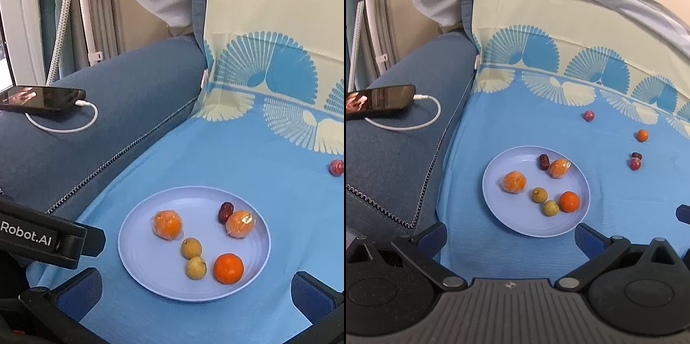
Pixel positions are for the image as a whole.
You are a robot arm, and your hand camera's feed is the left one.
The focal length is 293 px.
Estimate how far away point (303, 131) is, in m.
0.613
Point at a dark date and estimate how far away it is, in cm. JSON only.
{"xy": [225, 212], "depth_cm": 41.0}
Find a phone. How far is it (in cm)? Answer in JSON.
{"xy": [39, 99], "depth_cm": 37.6}
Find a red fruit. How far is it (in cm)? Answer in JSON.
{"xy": [337, 167], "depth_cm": 48.9}
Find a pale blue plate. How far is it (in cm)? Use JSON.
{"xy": [156, 281], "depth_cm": 34.2}
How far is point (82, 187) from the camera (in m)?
0.417
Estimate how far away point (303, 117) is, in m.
0.647
